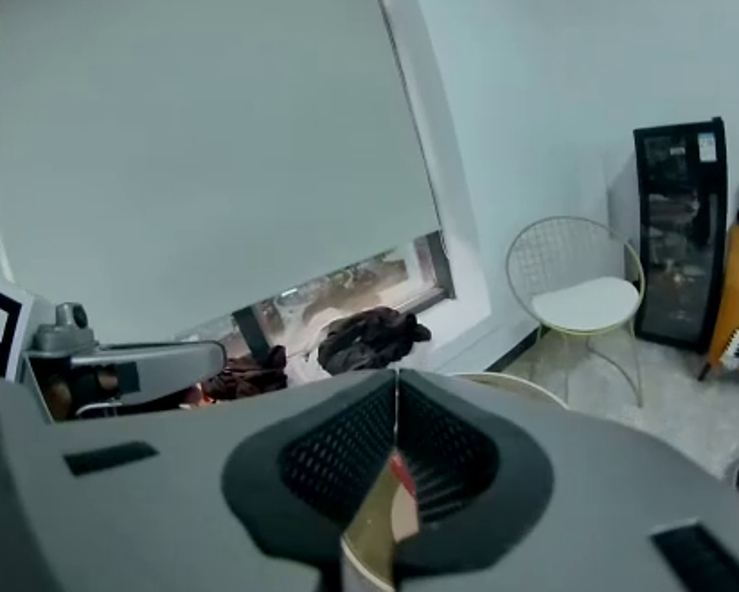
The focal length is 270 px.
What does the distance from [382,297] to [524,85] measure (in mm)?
1287

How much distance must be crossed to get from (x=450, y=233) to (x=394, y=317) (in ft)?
1.459

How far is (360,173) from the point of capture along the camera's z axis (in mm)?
946

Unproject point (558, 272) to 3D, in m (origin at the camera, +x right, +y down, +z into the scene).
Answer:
(0.961, -0.087, 1.194)

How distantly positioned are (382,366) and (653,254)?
1.249m

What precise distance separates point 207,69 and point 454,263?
125.5 cm

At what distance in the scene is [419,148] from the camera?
998mm

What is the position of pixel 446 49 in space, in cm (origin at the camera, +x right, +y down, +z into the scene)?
(26.6, -89.5, 71.1)

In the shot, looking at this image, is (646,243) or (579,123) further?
(579,123)

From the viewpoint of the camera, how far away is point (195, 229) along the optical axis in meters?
0.802

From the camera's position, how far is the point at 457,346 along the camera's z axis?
109.5cm

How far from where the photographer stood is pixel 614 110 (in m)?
0.843

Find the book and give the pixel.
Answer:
(398,468)

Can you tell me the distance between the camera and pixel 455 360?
111.4 cm

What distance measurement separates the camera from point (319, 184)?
904 millimetres

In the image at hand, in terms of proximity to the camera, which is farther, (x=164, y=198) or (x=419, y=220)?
(x=419, y=220)

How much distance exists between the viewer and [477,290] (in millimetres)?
1143
